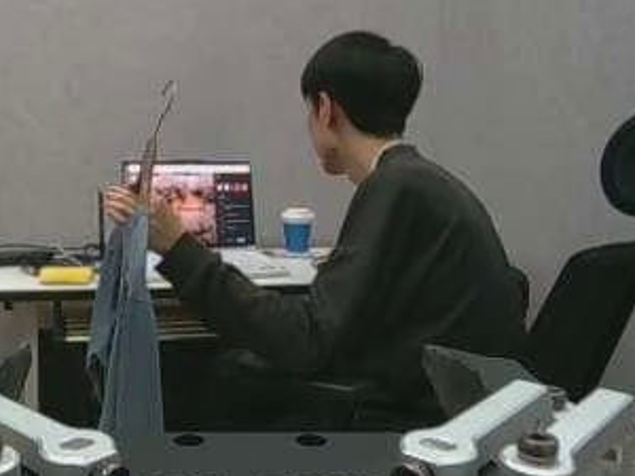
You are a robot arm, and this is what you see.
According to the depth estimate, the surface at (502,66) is 2.13 m from the camera.
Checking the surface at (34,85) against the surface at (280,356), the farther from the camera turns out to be the surface at (34,85).
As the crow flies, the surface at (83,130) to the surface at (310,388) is 1.21 m.
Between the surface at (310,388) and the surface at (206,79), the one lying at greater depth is the surface at (206,79).
